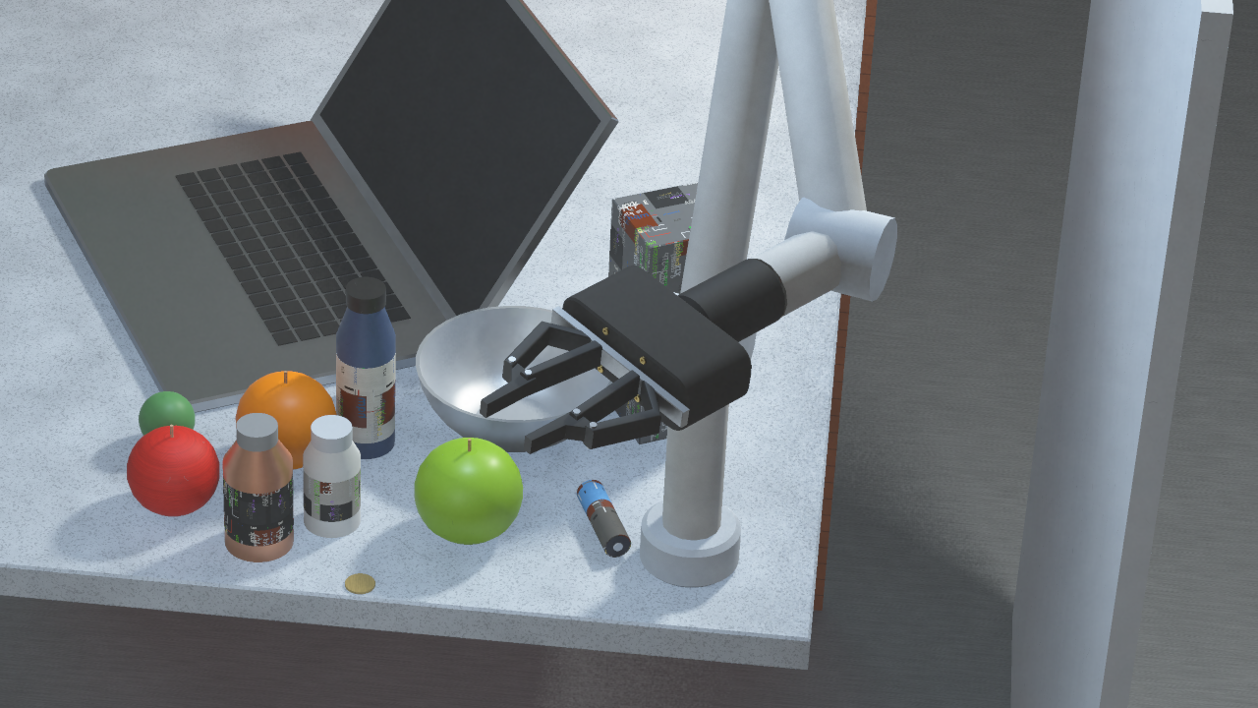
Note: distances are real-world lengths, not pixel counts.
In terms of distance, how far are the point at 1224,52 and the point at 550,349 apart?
2.386 feet

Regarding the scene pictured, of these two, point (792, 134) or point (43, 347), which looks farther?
point (43, 347)

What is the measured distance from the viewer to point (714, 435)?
2.70m

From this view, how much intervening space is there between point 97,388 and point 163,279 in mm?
142

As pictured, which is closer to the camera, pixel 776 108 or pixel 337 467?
pixel 337 467

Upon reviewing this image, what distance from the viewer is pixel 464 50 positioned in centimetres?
310.0

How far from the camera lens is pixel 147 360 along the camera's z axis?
295.2 centimetres

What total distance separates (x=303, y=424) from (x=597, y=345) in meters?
0.52

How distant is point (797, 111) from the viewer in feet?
8.15

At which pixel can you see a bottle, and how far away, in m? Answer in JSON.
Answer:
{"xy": [367, 368], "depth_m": 2.827}

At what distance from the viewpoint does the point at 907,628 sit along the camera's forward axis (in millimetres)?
3975

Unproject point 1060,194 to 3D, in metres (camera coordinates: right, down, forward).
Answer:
(0.535, -0.198, 4.684)

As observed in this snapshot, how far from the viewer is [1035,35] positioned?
16.405 feet

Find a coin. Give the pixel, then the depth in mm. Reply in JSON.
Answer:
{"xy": [360, 583], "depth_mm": 2750}

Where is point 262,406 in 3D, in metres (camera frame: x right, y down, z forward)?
(-0.273, 0.039, 2.821)

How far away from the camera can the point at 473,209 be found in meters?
3.03

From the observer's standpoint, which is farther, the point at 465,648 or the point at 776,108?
the point at 465,648

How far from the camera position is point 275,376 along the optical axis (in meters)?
2.84

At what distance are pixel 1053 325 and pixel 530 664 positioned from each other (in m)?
0.65
